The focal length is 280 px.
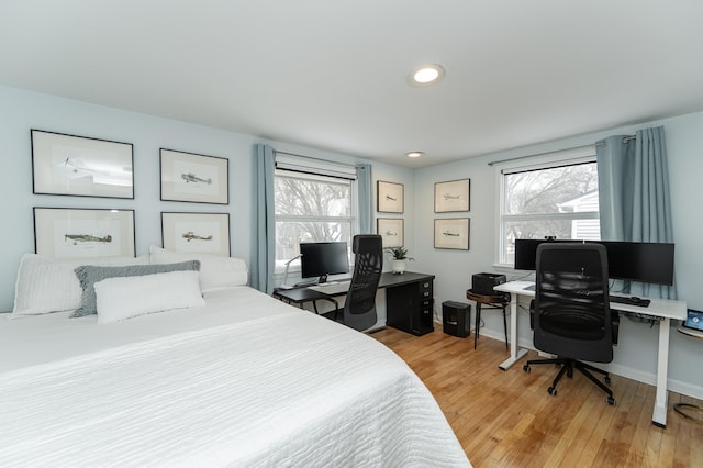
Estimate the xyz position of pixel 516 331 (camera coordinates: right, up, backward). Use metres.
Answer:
(1.74, -1.02, -2.96)

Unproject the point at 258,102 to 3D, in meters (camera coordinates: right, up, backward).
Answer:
(-0.69, 0.97, -2.08)

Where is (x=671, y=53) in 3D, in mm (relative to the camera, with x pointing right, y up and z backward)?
(1705, 962, -1496)

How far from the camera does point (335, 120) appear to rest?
242cm

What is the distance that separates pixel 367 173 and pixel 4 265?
324 cm

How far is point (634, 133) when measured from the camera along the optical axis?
254 centimetres

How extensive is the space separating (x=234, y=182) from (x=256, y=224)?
453mm

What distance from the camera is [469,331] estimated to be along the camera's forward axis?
3.63 meters

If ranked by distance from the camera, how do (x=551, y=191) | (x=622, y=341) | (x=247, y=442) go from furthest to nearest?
(x=551, y=191) > (x=622, y=341) > (x=247, y=442)

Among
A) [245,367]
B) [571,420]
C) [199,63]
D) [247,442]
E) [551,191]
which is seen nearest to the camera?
[247,442]

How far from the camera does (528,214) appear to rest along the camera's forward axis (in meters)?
3.28

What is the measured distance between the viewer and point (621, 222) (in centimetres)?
253

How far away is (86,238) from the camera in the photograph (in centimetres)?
205

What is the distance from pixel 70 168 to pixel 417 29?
8.07 feet

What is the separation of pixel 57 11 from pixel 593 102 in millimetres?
3193

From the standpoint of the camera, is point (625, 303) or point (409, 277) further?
point (409, 277)

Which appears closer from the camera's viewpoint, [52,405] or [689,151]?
[52,405]

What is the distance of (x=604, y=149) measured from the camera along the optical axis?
2.64 m

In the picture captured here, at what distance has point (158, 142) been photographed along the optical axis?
2340mm

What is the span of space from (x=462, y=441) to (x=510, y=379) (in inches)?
40.8

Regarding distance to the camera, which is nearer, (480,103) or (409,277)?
(480,103)

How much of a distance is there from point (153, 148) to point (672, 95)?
154 inches

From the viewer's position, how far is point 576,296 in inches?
84.1
